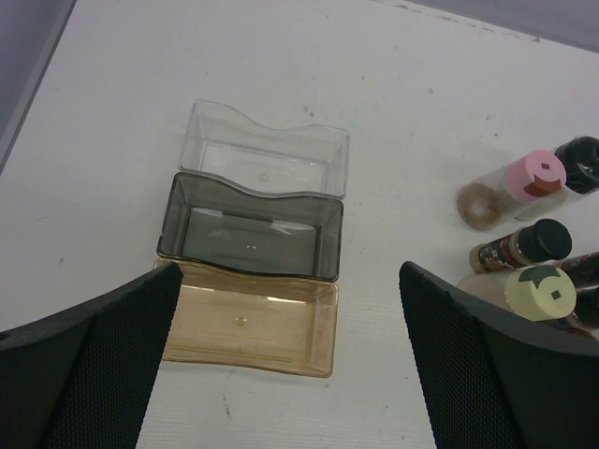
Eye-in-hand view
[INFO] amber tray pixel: 247,323
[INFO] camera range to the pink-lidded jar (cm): 35.5
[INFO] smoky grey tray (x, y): 247,224
